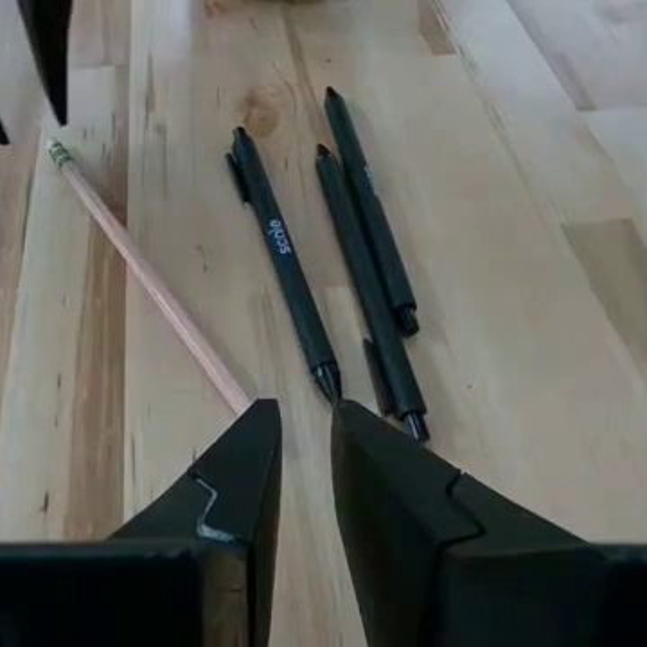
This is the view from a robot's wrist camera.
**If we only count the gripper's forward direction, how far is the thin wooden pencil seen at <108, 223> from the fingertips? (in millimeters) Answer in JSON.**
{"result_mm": 150}

